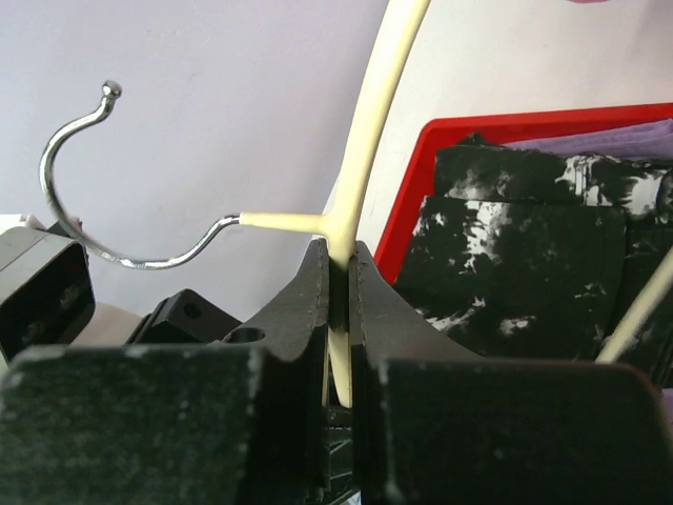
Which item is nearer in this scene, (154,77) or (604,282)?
(604,282)

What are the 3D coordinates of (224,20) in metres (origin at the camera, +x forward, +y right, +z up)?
(0.648, -0.166, 0.349)

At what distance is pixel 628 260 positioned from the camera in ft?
1.065

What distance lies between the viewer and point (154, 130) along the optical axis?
0.615 m

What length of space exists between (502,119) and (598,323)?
24.0cm

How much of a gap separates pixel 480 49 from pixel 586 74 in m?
0.206

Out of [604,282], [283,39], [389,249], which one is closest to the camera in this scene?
[604,282]

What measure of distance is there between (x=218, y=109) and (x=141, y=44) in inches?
5.20

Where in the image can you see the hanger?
(371, 137)

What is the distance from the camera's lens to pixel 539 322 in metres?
0.368

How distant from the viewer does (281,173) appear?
74.5 centimetres

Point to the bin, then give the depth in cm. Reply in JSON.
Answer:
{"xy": [420, 178], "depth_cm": 53.7}

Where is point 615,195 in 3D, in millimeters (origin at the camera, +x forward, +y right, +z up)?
(333, 230, 41)

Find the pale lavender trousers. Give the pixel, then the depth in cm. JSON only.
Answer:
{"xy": [620, 137], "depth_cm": 35.9}

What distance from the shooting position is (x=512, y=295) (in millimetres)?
392

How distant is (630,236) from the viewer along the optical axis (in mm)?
325

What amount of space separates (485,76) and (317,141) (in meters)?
0.306

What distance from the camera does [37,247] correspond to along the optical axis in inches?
5.96

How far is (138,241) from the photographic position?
2.055 ft

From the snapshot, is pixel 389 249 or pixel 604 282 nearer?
pixel 604 282
